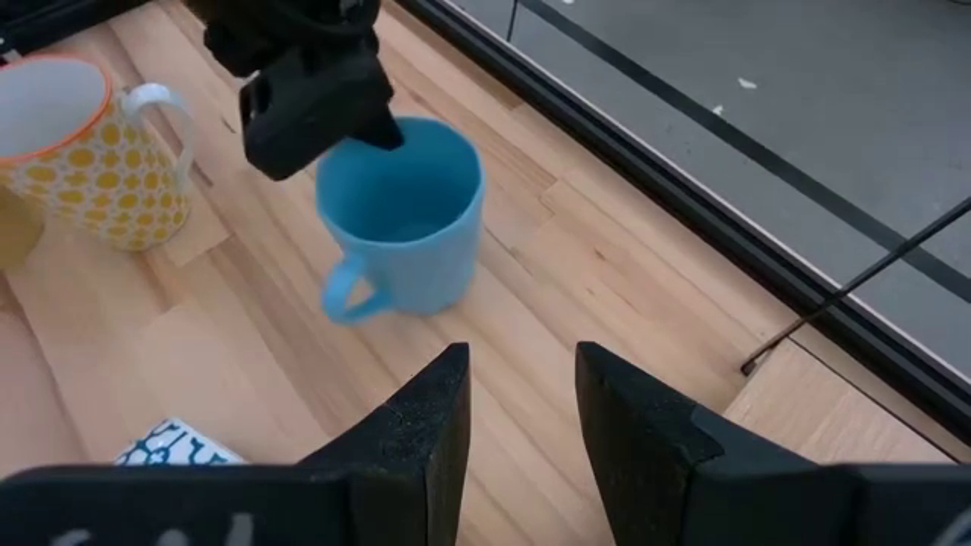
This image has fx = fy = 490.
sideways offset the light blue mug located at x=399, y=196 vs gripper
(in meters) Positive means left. 0.064
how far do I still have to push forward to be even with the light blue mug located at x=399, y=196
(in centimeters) 21.2
